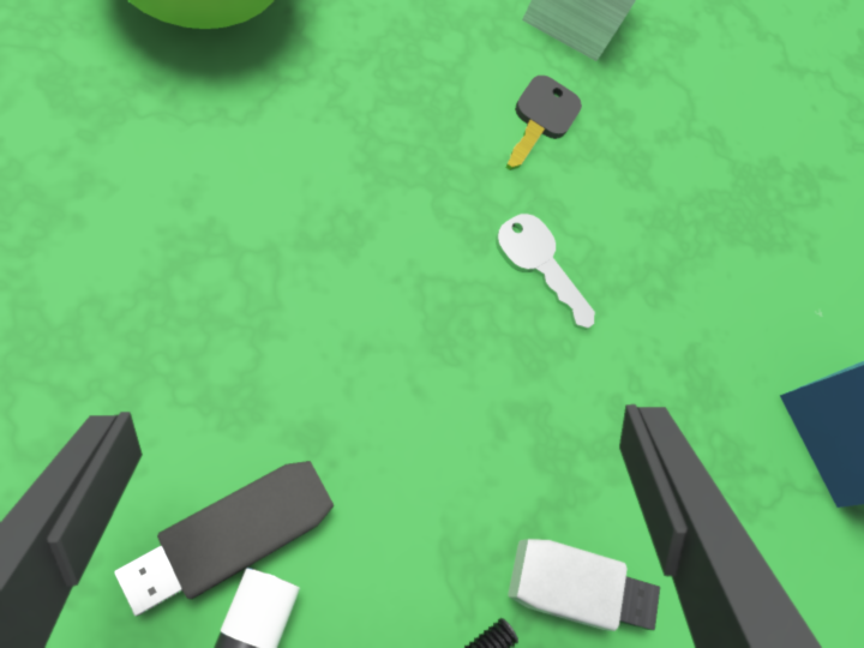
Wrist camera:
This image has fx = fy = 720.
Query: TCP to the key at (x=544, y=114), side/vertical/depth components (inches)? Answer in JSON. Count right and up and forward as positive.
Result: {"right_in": 2.0, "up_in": 0.9, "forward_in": 5.8}
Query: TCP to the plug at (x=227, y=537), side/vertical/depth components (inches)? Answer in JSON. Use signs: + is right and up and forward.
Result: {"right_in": -1.6, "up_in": -1.9, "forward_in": 0.7}
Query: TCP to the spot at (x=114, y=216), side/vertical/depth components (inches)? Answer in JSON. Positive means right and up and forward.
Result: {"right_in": -3.2, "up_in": 0.3, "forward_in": 3.5}
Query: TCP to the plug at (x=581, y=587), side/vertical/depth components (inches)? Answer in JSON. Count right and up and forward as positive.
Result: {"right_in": 2.0, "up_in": -2.9, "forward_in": 0.8}
